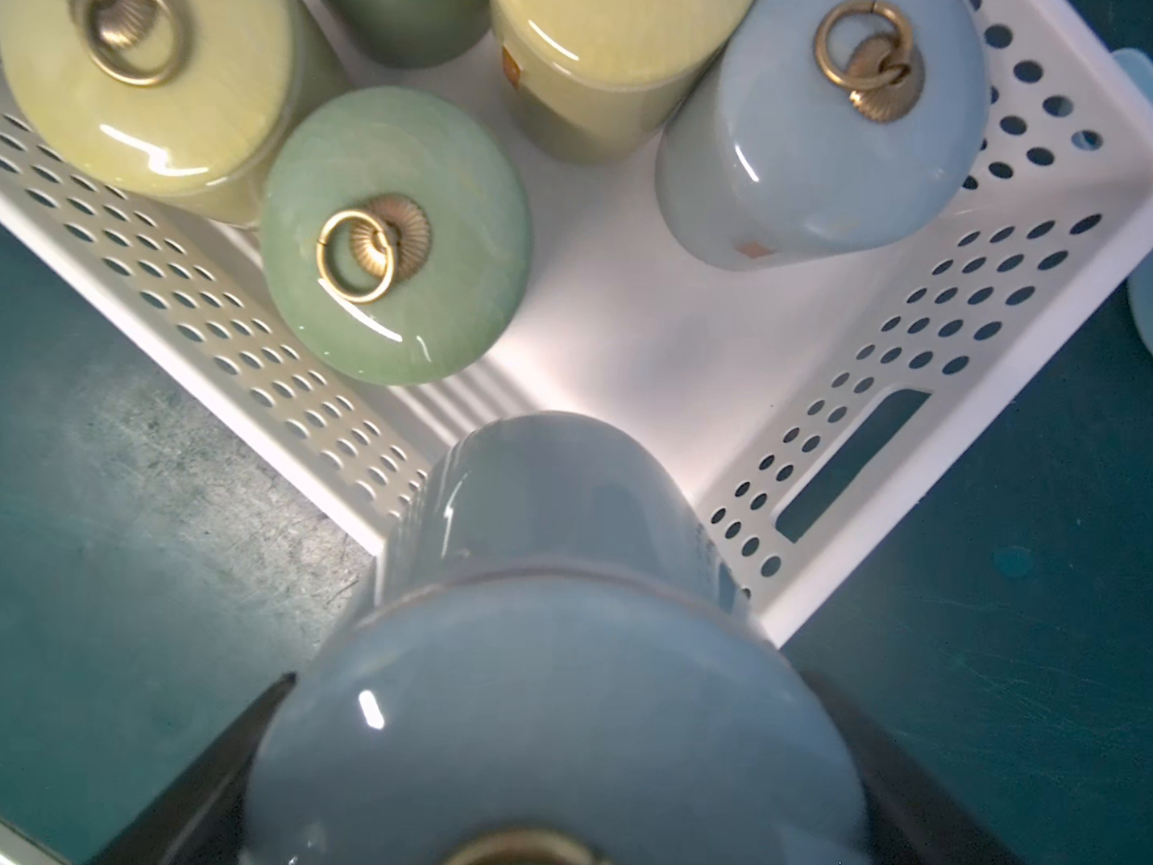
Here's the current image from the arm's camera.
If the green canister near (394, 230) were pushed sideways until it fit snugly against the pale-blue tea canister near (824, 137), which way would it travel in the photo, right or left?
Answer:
right
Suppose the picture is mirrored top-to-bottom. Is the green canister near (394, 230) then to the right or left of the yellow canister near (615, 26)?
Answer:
left
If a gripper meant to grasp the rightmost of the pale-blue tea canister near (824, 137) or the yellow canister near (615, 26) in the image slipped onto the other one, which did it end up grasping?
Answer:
the yellow canister
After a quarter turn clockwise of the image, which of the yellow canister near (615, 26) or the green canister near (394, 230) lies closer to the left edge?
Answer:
the green canister
